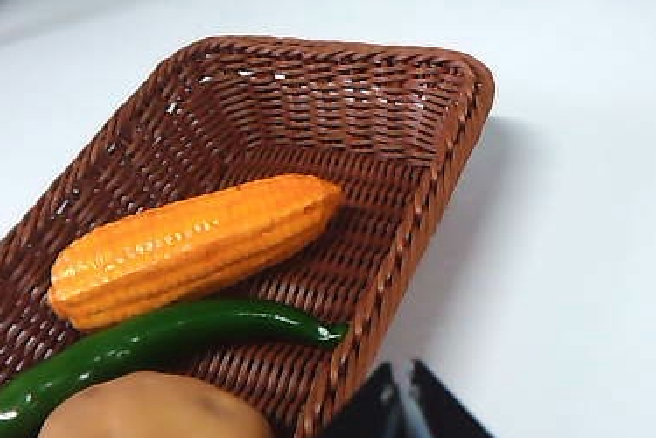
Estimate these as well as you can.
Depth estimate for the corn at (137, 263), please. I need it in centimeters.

Estimated at 34.6 centimeters.

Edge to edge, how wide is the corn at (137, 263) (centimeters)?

Roughly 4.4 centimeters.

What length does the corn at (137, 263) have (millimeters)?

It's about 136 millimeters long.

